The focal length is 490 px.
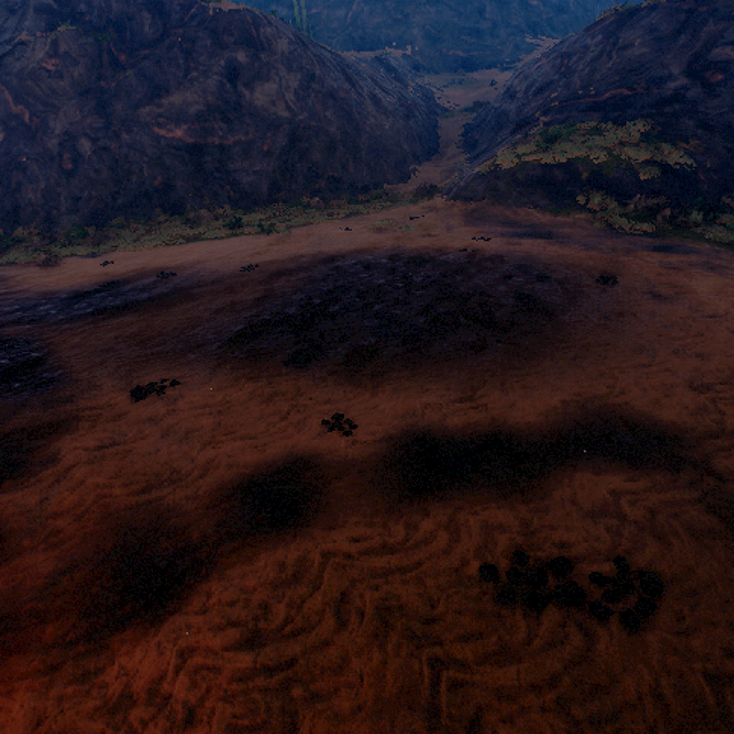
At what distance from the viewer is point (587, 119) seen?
21991 millimetres

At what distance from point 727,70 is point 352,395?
22533mm

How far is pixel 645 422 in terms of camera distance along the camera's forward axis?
641 cm

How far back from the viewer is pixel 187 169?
24.3 m

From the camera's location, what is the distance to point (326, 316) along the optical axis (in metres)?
10.9

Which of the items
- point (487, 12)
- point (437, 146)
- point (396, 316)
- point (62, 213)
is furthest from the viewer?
point (487, 12)

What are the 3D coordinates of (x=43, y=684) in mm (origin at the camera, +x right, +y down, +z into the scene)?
(-2611, 2565, 3790)

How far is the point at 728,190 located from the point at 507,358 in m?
15.2

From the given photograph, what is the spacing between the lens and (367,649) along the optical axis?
372 centimetres

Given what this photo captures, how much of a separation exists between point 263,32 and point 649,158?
21.0 metres

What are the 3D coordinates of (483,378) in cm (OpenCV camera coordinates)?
(185, 20, 779)

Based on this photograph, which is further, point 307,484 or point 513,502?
point 307,484

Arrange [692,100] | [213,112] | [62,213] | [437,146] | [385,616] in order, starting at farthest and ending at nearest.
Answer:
[437,146] → [213,112] → [62,213] → [692,100] → [385,616]

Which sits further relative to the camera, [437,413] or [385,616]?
[437,413]

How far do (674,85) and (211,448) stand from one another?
79.5 ft

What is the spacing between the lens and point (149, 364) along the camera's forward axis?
30.2 ft

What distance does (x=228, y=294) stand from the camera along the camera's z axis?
12.8m

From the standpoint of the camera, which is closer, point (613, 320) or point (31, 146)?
point (613, 320)

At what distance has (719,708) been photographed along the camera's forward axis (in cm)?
329

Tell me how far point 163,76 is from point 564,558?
2932 cm

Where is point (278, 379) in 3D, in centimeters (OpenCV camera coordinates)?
(-151, 24, 823)

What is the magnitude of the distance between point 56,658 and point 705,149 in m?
23.3

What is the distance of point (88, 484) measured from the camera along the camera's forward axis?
605 cm
